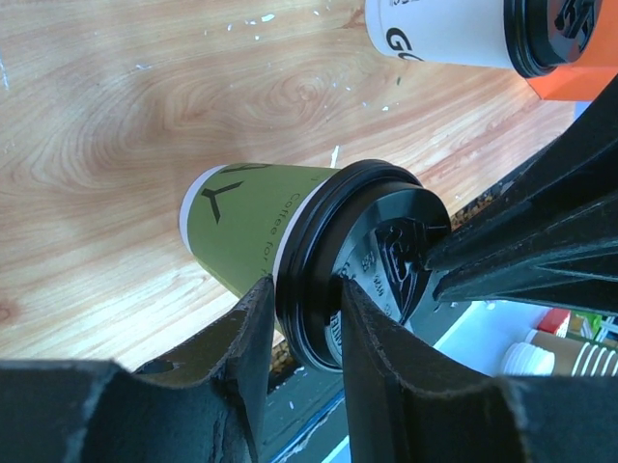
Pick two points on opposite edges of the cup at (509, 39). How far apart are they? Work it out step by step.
Actual size ≈ 13.1 cm
Edge pixels: (371, 39), (589, 39)
Size in the image = 589 - 371 = 218 px
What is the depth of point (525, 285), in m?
0.162
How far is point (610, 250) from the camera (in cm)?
15.1
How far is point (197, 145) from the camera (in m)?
0.222
